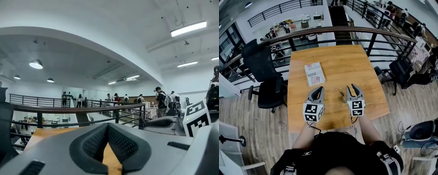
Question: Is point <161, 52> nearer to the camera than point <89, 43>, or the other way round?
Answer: point <89, 43>

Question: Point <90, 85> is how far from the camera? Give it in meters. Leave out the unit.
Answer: 6.66

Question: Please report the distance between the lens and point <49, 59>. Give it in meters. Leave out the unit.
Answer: 3.53

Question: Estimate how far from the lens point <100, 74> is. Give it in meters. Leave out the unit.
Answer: 6.40

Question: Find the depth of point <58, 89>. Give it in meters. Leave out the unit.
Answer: 5.22

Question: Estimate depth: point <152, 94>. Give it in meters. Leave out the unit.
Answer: 5.40

